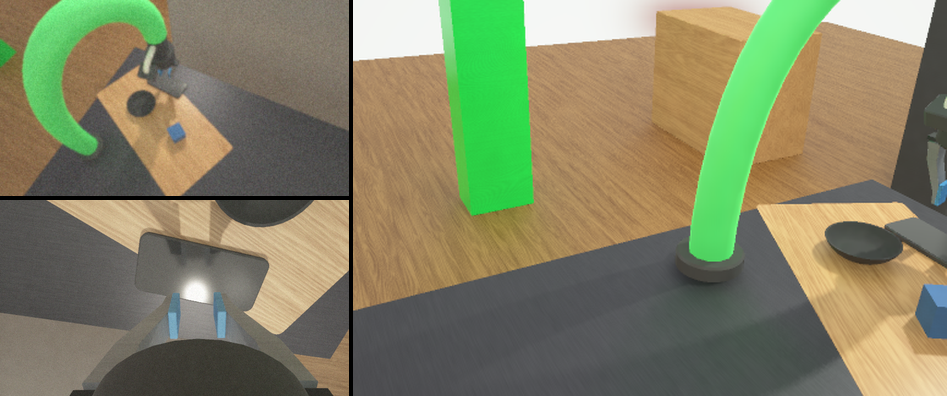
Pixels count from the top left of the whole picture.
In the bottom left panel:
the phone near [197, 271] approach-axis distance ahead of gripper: 6 cm.
